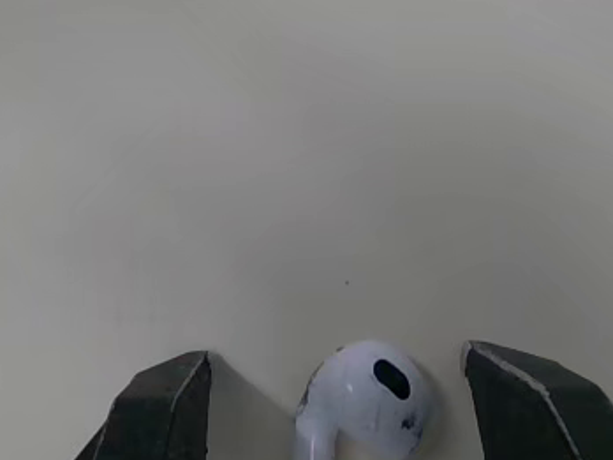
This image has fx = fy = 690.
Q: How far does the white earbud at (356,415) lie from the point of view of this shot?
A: About 9.6 cm.
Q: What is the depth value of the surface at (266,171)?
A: About 10.8 cm.
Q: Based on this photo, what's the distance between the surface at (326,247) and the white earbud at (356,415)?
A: About 2.5 cm.
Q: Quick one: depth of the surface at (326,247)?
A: About 10.5 cm.
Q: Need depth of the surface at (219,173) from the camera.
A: About 10.7 cm.
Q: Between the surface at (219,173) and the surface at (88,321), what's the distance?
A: About 3.0 cm.
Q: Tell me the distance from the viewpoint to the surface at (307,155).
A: About 10.9 cm.
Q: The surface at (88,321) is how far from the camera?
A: About 10.1 cm.
